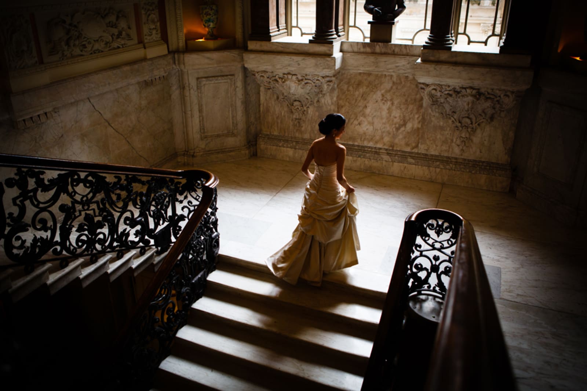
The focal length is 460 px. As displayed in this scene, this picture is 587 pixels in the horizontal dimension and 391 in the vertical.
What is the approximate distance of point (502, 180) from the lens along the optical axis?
646cm

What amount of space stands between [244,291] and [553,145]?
13.8ft

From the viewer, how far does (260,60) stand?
6910mm

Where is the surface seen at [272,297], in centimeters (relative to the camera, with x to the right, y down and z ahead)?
(-21, 102, 462)

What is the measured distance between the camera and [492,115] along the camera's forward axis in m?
6.20

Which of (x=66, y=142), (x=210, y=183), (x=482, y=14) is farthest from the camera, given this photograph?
(x=482, y=14)

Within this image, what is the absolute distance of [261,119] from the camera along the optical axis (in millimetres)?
7707

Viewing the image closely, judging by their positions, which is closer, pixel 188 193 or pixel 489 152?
pixel 188 193

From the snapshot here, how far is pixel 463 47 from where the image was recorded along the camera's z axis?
6270 mm

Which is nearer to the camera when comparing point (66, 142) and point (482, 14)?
point (66, 142)

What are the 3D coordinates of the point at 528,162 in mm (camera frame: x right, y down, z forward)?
(3142, -438, 6133)

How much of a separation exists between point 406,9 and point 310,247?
433 centimetres

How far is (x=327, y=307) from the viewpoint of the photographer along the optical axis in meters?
4.47

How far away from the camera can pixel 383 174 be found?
7.16m

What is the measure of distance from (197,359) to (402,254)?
7.79 feet

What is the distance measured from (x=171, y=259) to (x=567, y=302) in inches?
145

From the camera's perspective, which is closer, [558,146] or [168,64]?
[558,146]

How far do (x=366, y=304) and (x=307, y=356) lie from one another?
765mm

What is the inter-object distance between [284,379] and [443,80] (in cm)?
429

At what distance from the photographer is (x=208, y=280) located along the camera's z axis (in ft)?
16.1

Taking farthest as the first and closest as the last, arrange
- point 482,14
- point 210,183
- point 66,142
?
1. point 482,14
2. point 66,142
3. point 210,183

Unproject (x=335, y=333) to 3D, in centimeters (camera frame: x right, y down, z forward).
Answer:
(39, 129, 432)

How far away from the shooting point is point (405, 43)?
6578mm
